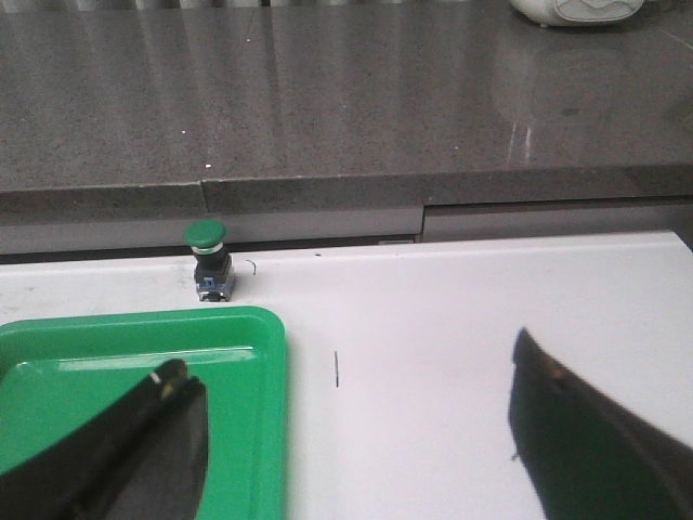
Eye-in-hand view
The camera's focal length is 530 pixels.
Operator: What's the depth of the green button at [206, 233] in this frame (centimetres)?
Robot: 49.2 centimetres
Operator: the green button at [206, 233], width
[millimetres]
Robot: 36 millimetres
